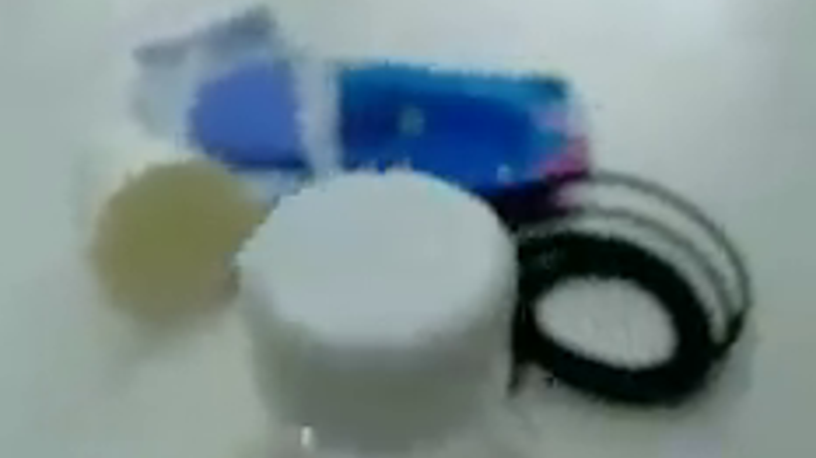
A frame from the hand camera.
viewer distance to the bottle cap @ column 372, row 277: 8.1 centimetres.
the bottle cap @ column 372, row 277 span across: 3.0 centimetres.
